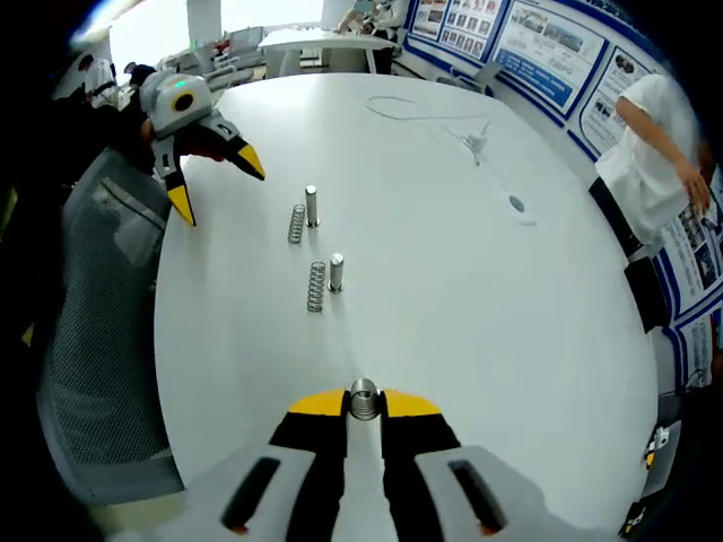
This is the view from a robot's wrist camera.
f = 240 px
- Camera-to-pixel x=524, y=209 range?
- 14.8 in
- Camera-to-held spring at pixel x=362, y=398 range?
- 4.3 in
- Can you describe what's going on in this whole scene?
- A gripper with yellow-tipped fingers holds a small metal spring over a white table, where two more springs and two metal pins are set out. A second, similar gripper reaches in from the left. People and blue-bordered wall posters are visible around the room.
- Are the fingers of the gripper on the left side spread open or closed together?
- The left gripper's fingers are spread open.
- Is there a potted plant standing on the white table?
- No, there isn't.
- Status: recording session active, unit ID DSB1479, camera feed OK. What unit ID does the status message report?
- The unit ID is DSB1479.
